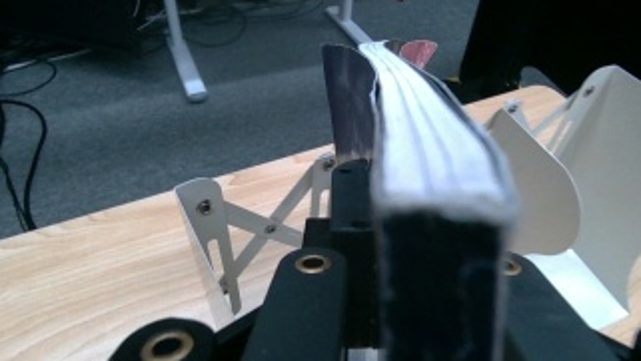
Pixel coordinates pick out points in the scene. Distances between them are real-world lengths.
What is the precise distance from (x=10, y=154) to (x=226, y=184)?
1.21 m

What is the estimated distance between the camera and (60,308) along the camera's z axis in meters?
0.35

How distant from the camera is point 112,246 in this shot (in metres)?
0.39

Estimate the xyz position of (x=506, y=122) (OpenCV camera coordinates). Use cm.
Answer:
(13.5, -4.2, 30.8)

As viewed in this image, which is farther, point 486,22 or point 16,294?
point 486,22

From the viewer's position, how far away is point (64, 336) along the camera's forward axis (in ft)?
1.11

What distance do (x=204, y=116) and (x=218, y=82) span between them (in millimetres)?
203

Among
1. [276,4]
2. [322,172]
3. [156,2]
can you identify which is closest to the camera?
[322,172]

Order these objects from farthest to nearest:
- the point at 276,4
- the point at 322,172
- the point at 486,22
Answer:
the point at 276,4
the point at 486,22
the point at 322,172

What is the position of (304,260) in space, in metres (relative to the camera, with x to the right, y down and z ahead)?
(-0.003, 0.014, 0.078)

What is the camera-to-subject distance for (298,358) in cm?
5.5

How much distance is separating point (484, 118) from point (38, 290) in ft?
1.63

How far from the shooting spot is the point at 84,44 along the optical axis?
1.55 metres

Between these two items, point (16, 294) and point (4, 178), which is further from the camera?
point (4, 178)

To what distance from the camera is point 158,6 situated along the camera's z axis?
72.23 inches

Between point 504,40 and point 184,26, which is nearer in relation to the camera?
point 504,40

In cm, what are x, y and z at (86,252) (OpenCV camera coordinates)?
(-20.3, 6.2, 38.6)

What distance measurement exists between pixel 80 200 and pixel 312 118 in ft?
2.46

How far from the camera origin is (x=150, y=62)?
1685 mm

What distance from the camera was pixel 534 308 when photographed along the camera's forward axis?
0.206ft

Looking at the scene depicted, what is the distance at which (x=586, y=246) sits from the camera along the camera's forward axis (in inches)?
15.40

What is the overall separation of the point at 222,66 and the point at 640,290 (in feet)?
5.15

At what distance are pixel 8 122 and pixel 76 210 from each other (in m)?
0.48
